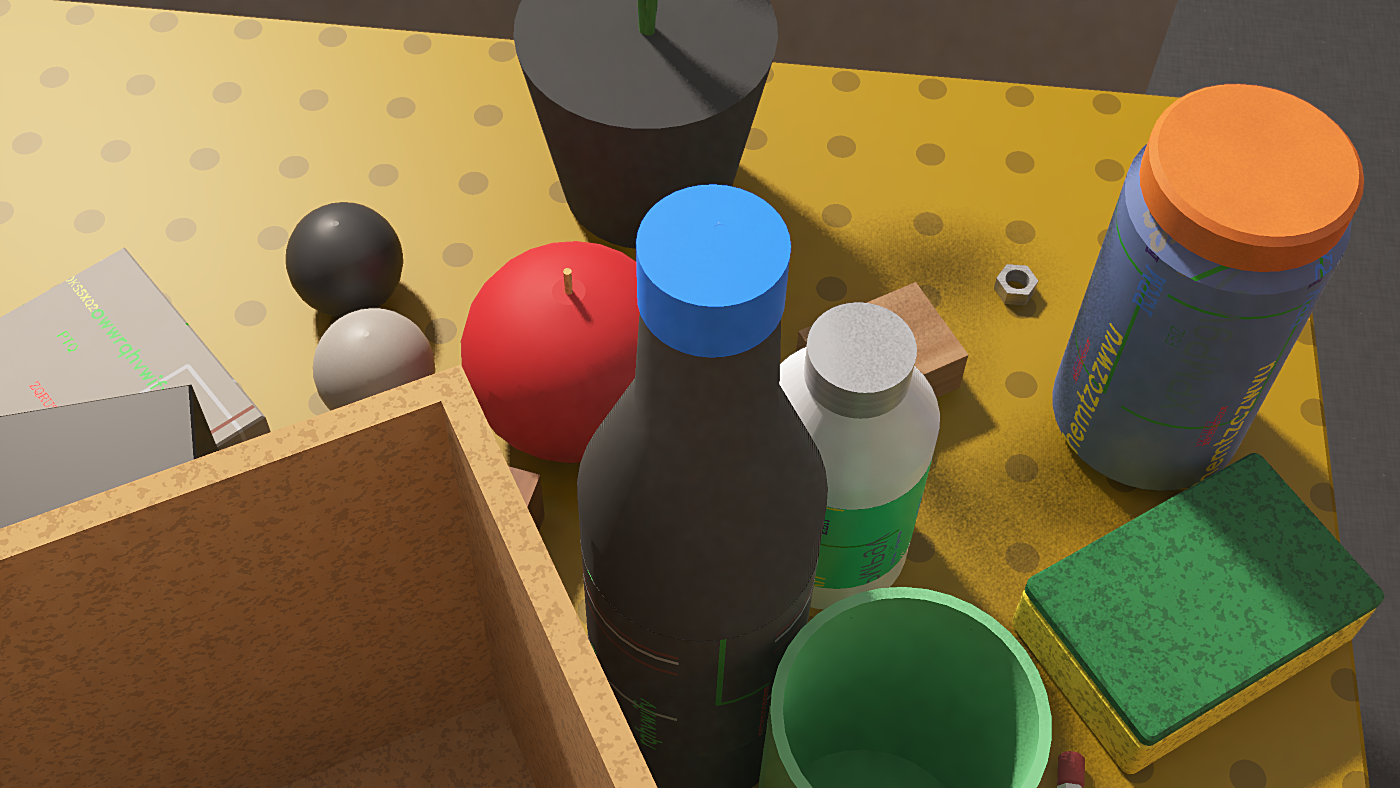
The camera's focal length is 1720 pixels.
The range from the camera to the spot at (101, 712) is 16.9 in.
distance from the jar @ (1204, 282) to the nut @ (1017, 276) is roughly 5.6 in
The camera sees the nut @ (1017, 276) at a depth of 24.3 in.
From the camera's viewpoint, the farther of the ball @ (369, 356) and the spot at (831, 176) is the spot at (831, 176).
